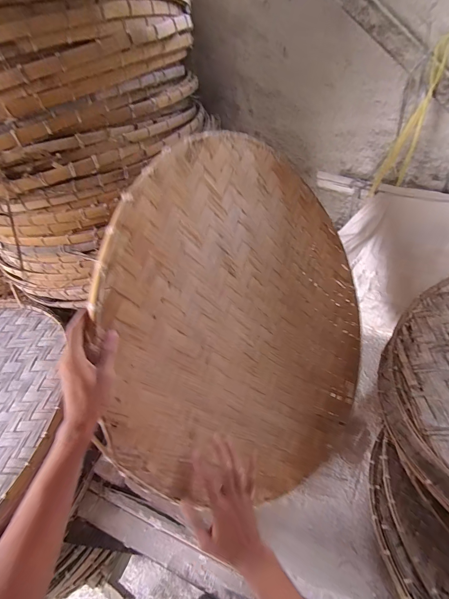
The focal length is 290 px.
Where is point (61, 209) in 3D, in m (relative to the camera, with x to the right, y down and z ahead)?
(-0.363, -0.199, 0.644)

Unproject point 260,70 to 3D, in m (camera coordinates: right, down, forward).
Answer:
(0.110, -0.714, 0.925)

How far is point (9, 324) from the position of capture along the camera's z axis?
793mm

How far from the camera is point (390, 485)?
609 millimetres

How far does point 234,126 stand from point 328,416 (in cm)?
99.3

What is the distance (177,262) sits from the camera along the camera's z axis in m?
0.484

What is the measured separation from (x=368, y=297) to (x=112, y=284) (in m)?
0.842

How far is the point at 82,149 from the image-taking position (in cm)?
56.9

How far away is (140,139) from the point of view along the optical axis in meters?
0.629

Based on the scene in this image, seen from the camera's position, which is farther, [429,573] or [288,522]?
[288,522]

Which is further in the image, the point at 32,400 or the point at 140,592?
the point at 140,592

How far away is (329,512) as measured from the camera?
61.0cm

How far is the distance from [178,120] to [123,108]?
0.489 ft

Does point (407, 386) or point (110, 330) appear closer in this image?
point (110, 330)

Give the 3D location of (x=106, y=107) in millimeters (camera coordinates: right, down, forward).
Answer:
(-228, -368, 566)

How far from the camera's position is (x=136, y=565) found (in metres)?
1.088

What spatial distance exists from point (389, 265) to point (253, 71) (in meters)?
0.752

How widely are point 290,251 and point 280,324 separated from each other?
18.0 centimetres

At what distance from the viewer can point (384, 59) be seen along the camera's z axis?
0.805 metres

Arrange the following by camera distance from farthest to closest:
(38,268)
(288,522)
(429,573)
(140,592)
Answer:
1. (140,592)
2. (38,268)
3. (288,522)
4. (429,573)

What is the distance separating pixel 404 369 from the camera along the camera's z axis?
0.681 meters

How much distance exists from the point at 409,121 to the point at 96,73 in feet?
2.573

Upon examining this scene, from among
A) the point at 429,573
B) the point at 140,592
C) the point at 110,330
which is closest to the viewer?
the point at 110,330
